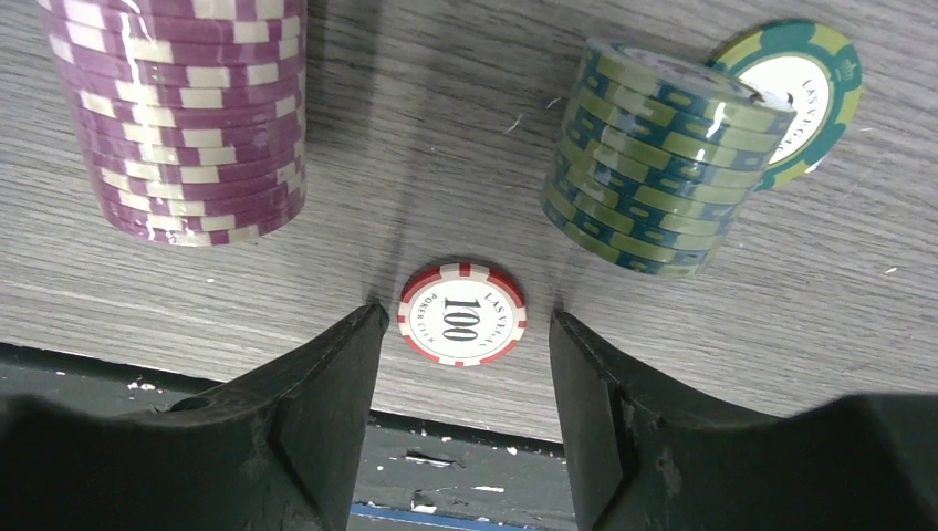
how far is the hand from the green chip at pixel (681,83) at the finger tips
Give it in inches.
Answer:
3.7 inches.
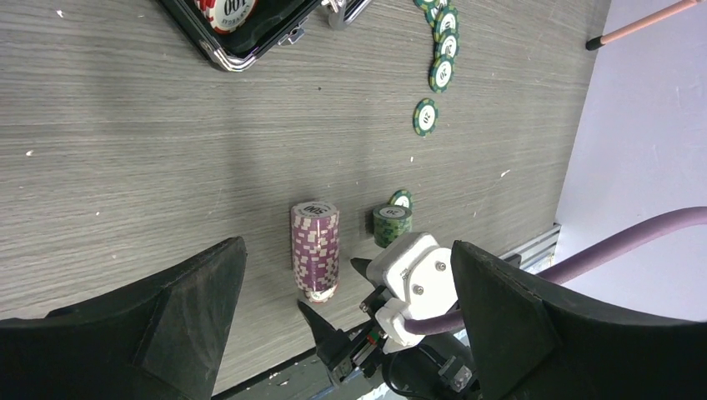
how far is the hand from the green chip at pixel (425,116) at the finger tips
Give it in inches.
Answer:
10.8 inches.
